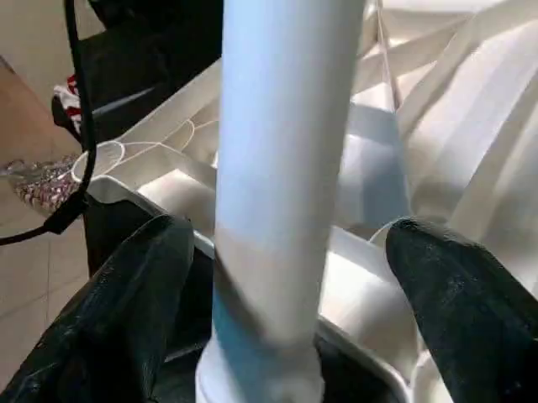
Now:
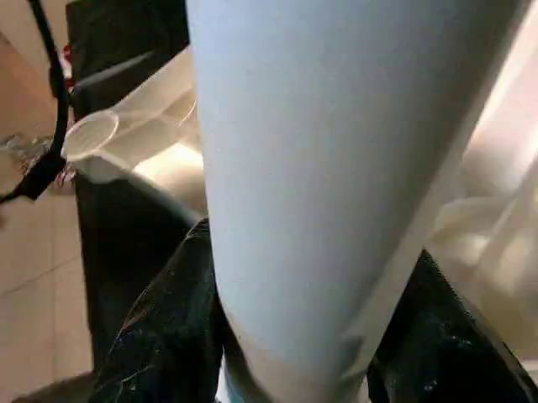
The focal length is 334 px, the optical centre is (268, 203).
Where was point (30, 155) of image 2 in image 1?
[30, 180]
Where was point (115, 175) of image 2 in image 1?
[120, 196]
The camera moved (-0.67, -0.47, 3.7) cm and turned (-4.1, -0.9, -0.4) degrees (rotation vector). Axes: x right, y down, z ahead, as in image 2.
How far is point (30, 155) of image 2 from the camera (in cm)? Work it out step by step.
In image 1: (30, 180)
Lens distortion: small
Corrected for the turn = (30, 180) rotated by (4.1, 0.9, 0.4) degrees = (36, 155)
Shift in x = 36 − 30 = 6 px, too small to triangulate
Depth by eye ≈ 128.2 cm
